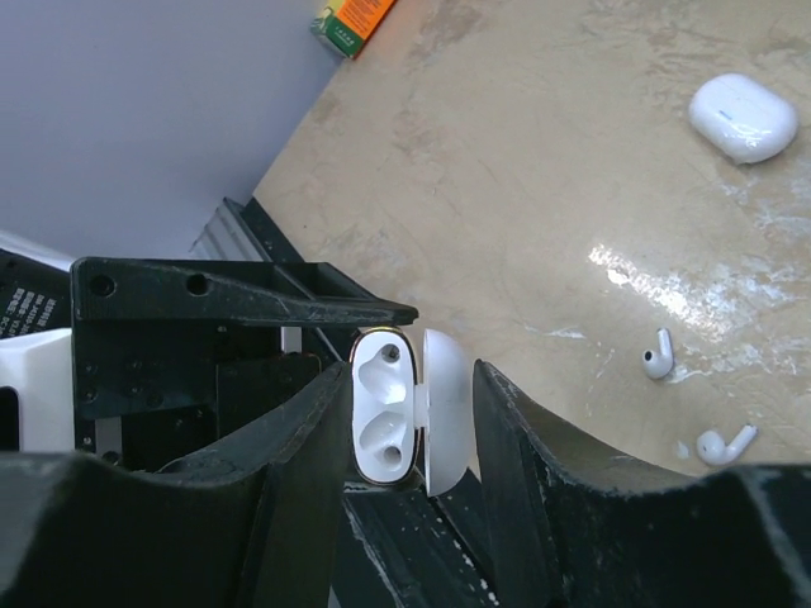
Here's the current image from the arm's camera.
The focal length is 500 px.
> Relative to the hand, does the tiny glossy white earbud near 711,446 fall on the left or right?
Right
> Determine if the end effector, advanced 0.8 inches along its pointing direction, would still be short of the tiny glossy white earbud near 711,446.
Yes
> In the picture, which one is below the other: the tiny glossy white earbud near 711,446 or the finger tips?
The tiny glossy white earbud near 711,446
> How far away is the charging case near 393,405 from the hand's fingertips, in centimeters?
1.9 centimeters
